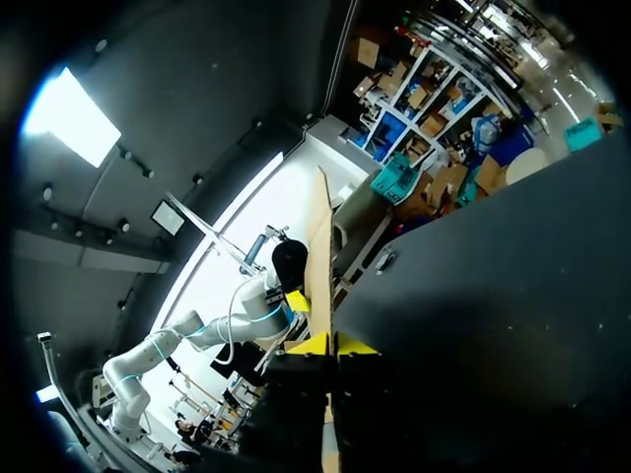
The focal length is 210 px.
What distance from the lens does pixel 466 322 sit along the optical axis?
0.224 meters

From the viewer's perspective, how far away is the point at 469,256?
309 millimetres

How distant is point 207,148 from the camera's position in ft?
8.087

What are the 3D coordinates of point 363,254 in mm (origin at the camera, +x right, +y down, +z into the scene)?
(370, 25, 2223)

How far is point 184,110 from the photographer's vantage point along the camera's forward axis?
1586 millimetres

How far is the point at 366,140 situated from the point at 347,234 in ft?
6.912

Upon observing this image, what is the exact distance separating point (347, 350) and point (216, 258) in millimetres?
3456

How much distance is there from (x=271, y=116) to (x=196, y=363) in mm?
4530

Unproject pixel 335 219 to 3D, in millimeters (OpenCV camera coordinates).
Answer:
(63, -317, 1964)

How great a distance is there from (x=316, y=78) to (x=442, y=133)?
6.883 feet

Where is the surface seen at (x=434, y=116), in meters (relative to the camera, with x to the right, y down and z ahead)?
(1.270, -1.640, 1.865)

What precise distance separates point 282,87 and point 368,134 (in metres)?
1.715

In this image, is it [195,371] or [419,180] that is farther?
[195,371]

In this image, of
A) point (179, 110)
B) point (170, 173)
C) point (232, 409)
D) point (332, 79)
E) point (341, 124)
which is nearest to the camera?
point (232, 409)

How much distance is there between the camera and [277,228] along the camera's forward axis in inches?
127.77

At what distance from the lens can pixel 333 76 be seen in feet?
8.081

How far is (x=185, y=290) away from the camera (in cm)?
285.2

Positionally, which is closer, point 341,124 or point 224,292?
point 224,292

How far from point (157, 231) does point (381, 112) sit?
12.921ft

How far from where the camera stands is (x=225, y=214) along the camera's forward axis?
2802 millimetres

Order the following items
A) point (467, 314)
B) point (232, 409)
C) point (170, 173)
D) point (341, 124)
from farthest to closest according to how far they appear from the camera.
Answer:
point (341, 124) > point (170, 173) > point (232, 409) > point (467, 314)

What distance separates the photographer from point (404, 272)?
20.58 inches

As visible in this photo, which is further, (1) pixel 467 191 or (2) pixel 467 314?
(1) pixel 467 191
